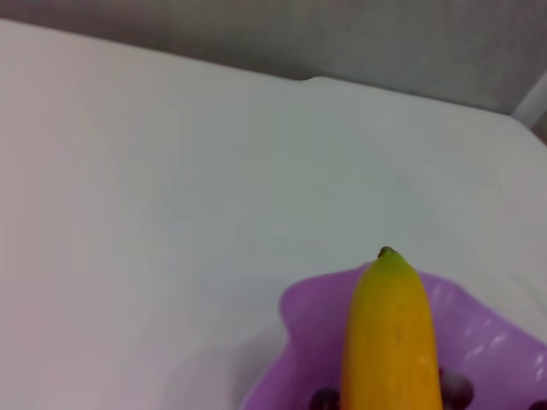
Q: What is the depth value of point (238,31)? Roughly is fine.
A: 57 centimetres
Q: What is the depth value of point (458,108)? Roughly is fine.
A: 74 centimetres
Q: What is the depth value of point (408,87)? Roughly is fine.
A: 73 centimetres
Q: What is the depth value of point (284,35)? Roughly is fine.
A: 59 centimetres
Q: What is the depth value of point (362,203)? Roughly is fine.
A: 43 centimetres
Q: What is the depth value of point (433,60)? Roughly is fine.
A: 70 centimetres
